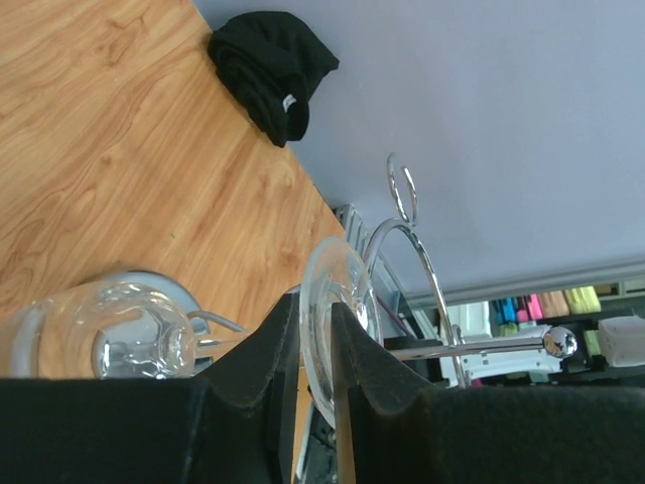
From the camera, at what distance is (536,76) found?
58.4cm

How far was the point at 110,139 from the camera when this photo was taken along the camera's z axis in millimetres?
371

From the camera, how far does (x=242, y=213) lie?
515 millimetres

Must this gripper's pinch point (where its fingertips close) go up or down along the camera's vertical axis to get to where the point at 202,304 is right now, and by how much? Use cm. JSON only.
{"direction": "down", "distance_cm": 4.1}

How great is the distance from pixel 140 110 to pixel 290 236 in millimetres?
256

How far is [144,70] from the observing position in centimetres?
42.4

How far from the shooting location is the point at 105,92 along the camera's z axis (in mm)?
377

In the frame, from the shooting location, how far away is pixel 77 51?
0.36 metres

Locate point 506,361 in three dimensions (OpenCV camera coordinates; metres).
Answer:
(0.242, 0.157, 0.571)

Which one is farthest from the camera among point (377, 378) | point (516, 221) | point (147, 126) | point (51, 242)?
point (516, 221)

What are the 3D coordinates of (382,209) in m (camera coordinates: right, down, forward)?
(0.110, -0.061, 0.809)

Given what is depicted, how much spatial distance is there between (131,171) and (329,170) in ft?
1.40

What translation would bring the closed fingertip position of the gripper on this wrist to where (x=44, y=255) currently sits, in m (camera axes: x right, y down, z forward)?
(-0.194, -0.010, 0.154)

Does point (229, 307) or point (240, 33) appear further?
point (240, 33)

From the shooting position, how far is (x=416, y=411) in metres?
0.04

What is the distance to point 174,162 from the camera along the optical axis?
43.4cm

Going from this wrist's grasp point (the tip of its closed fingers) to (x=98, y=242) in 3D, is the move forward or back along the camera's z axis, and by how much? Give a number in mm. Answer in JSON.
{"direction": "forward", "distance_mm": 193}

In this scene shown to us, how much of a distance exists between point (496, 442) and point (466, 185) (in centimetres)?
74.8

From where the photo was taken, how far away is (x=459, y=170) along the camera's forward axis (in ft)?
2.35

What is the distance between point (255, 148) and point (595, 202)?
55.6cm

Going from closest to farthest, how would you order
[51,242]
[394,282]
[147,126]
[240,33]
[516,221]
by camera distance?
[51,242]
[147,126]
[240,33]
[516,221]
[394,282]

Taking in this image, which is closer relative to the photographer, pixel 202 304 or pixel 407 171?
pixel 202 304

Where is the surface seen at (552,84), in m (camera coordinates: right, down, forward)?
(0.310, -0.213, 0.588)

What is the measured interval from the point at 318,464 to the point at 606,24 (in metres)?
0.64

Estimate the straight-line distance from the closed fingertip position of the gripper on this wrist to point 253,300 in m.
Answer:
0.36

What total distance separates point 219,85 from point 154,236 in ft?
0.75
